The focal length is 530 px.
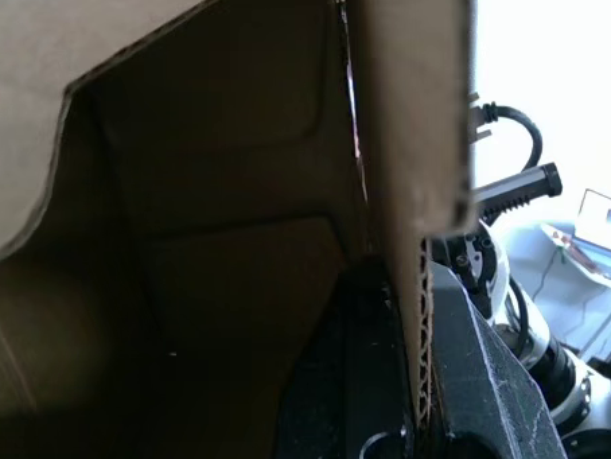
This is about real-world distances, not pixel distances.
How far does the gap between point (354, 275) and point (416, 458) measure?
29mm

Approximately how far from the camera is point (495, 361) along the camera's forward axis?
0.226 feet

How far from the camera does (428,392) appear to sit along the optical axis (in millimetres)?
63

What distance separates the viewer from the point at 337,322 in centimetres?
7.4

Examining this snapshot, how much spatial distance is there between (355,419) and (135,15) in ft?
0.163

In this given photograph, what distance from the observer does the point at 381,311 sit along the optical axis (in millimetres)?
73

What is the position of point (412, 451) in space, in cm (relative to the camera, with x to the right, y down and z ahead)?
(1.2, 2.6, 6.0)

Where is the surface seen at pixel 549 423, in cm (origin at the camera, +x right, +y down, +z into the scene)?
(2.9, 2.3, 6.2)

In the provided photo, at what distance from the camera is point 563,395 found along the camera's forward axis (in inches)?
12.71

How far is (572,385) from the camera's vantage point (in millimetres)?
324

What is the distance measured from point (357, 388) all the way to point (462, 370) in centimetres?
1.3

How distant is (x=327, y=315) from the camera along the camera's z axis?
0.075 m

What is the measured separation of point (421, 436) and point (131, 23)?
0.056 metres

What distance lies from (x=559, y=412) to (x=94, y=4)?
1.193 feet

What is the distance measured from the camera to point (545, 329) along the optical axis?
1.022ft

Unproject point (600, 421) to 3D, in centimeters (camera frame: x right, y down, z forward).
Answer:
(20.1, 13.1, 34.8)

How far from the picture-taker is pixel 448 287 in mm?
77
